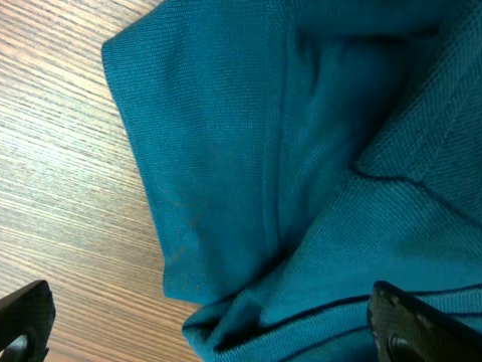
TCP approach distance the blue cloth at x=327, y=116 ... 7 cm.
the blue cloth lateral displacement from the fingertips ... Right 5 cm.
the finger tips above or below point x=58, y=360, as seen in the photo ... Above.
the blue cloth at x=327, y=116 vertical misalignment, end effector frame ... Up 4 cm.
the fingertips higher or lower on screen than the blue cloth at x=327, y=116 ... Lower.
